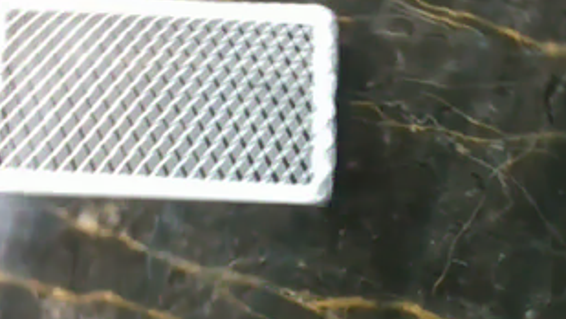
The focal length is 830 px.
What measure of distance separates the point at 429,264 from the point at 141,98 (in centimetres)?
11.4

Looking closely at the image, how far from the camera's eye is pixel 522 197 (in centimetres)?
28.8

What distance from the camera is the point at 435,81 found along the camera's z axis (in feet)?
0.96

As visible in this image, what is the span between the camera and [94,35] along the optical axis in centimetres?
28.7

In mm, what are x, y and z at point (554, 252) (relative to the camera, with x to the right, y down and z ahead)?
(96, 33, 285)

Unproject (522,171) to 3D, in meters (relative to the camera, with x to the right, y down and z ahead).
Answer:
(0.085, 0.004, 0.289)

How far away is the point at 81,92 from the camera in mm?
285

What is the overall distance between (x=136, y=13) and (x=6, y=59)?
0.147ft

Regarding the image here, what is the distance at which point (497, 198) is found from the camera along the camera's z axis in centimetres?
28.7

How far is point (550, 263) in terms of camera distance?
0.28 m

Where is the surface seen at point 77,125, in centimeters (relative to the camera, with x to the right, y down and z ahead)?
(-6.8, -1.1, 28.3)

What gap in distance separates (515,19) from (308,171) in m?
0.10

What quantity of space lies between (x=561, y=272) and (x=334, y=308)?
0.08 meters

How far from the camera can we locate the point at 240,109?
28.4cm

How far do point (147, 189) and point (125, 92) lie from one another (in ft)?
0.11

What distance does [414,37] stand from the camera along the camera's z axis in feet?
0.96

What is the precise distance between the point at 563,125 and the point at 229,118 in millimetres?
119

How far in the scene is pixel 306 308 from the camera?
28.1cm
